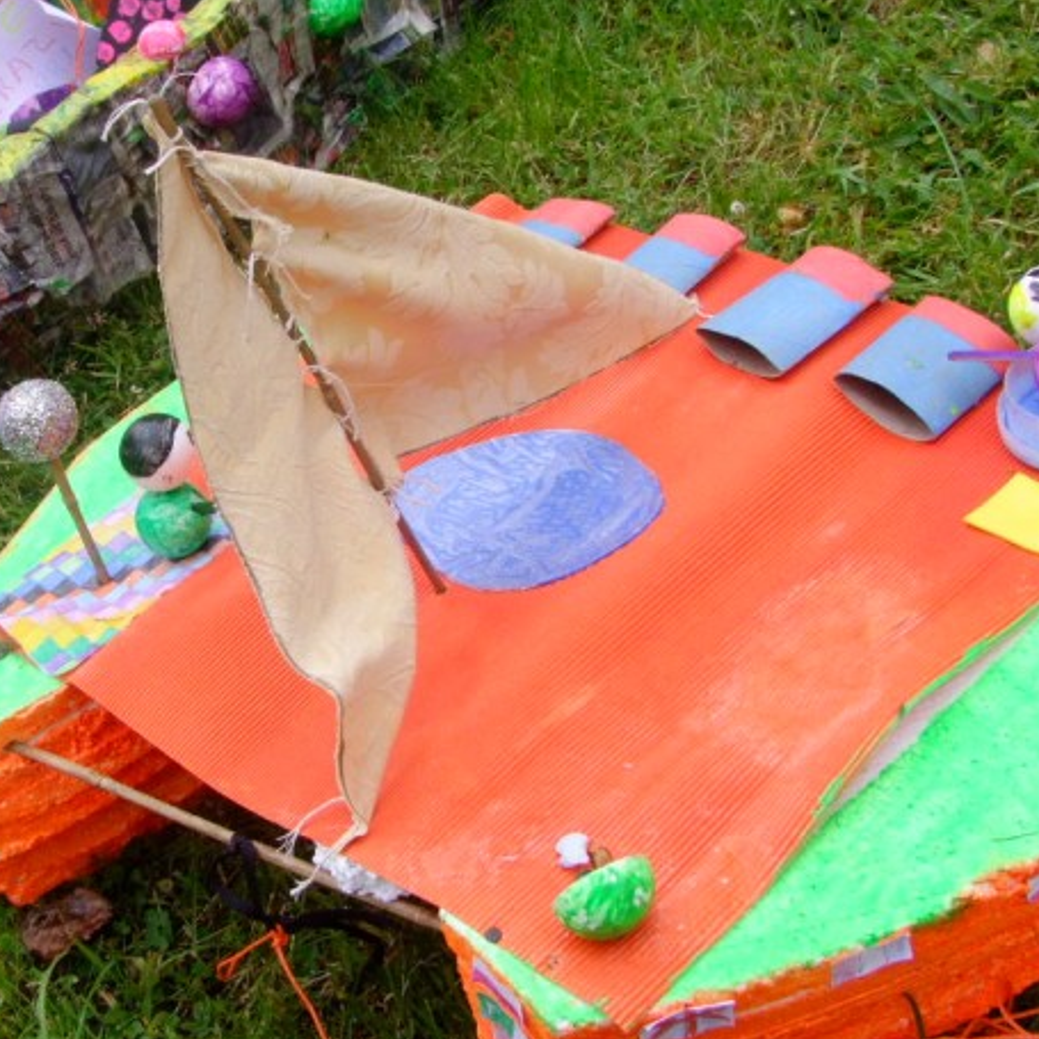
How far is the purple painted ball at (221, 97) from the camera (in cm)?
308.4
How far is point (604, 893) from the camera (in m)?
1.57
